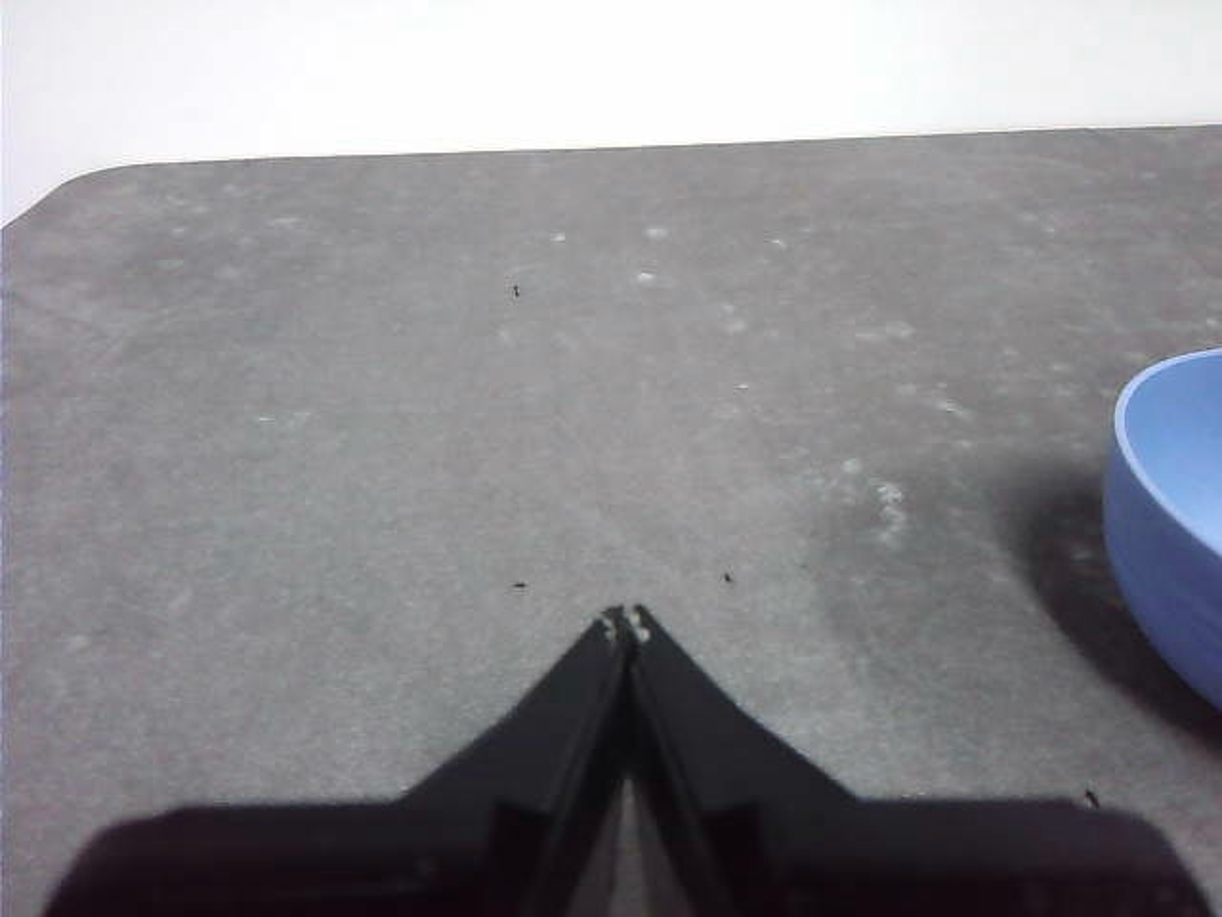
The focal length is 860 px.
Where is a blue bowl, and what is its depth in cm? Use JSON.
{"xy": [1152, 558], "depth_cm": 23.2}
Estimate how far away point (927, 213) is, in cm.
60.5
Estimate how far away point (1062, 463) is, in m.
0.36
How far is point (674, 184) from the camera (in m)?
0.66
